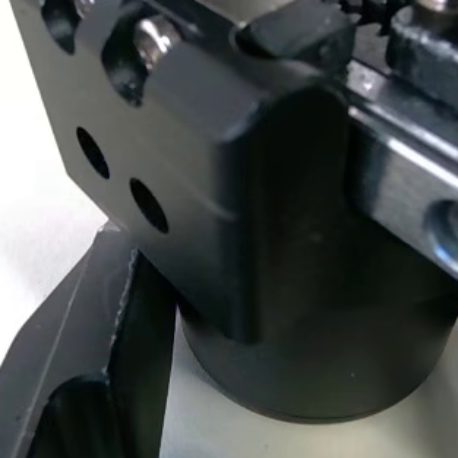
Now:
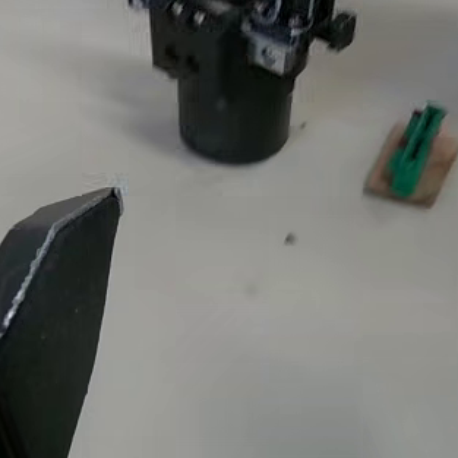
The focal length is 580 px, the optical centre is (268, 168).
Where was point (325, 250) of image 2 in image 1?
out of view
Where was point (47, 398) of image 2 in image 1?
on the gripper
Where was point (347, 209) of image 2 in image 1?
out of view
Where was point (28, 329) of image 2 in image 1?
on the gripper
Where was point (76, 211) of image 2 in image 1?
on the gripper
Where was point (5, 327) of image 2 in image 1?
on the gripper
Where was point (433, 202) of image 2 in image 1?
out of view
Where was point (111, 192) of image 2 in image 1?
on the gripper
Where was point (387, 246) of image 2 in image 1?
out of view
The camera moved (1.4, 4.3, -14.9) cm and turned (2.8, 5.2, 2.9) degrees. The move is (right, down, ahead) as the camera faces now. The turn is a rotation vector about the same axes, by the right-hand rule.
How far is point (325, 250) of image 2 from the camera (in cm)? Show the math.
In image 1: out of view, so can't triangulate
Depth ≈ 20.8 cm
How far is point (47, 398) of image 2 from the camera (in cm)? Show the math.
In image 1: it moves with the camera, so can't triangulate
Depth ≈ 6.9 cm
